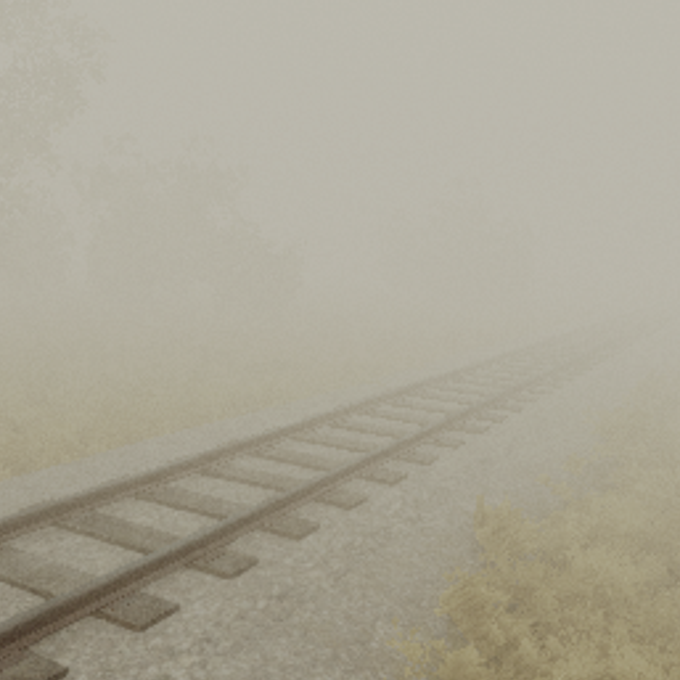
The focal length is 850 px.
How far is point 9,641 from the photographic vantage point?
536 centimetres

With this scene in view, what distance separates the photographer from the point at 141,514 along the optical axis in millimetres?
8436

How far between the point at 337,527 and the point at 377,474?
2.00 meters

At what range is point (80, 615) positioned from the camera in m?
5.93

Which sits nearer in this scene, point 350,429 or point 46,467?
point 46,467

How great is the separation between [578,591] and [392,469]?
3420 millimetres

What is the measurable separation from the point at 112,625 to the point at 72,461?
5232 millimetres

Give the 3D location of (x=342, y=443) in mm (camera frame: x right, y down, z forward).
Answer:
(-43, 1465, 12097)

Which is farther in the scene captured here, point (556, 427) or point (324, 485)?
point (556, 427)

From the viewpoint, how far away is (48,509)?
770 centimetres

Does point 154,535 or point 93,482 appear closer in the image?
point 154,535

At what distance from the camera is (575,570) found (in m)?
8.57

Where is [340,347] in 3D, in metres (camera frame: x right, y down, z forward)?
(-0.16, 0.25, 24.61)

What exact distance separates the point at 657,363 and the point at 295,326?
1167 cm

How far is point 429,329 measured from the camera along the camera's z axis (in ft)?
109

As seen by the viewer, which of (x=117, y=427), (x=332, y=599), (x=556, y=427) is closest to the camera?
(x=332, y=599)

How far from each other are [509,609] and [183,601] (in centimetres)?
328

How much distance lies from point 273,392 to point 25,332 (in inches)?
443

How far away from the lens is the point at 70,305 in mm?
32248

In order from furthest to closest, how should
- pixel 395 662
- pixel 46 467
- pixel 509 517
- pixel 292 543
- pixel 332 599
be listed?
pixel 46 467, pixel 509 517, pixel 292 543, pixel 332 599, pixel 395 662
